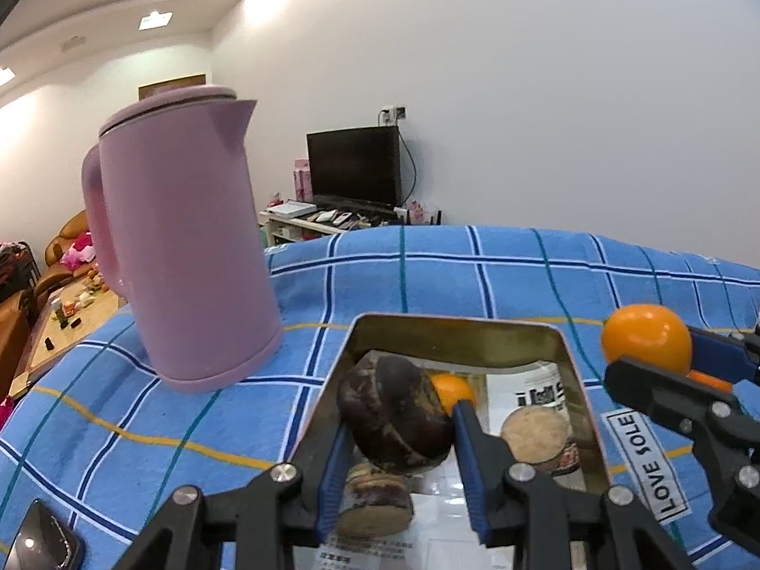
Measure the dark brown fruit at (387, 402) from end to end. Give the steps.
True size ≈ 4.1 cm
Edges: (363, 359), (426, 470)
Size in pixels = √((426 - 363)² + (470 - 359)²) = 128 px
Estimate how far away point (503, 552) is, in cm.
13.5
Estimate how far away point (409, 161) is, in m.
1.650
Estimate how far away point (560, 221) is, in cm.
128.2
